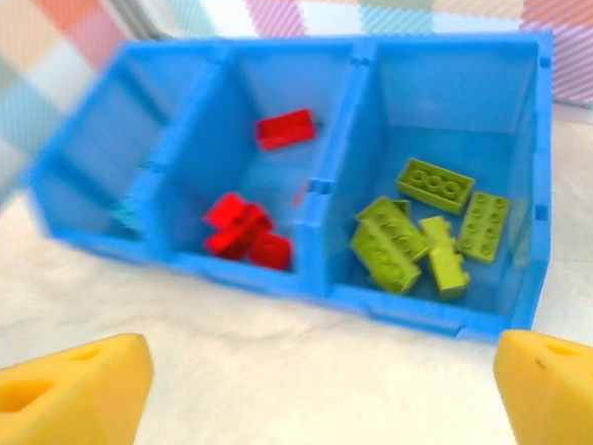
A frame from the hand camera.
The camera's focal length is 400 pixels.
Q1. If a tool sweeps the red legos located at [244, 233] leftward in the camera image, does the red legos located at [244, 233] get closer to the green legos located at [427, 227]?
A1. no

Q2. Does nudging the green legos located at [427, 227] toward the right edge of the picture mean closing in on the red legos located at [244, 233] sideways?
A2. no

